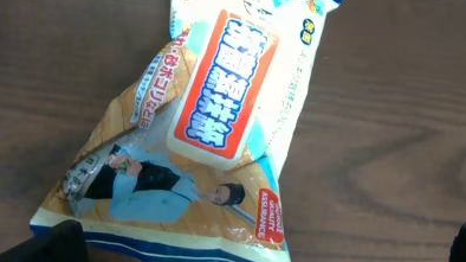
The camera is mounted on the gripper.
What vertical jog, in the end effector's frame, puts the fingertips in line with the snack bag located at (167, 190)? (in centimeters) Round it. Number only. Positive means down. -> 6
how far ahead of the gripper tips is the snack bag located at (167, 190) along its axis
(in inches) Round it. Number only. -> 4
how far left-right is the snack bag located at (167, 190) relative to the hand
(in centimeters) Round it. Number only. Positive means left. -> 5
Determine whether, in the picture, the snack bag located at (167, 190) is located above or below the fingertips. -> above
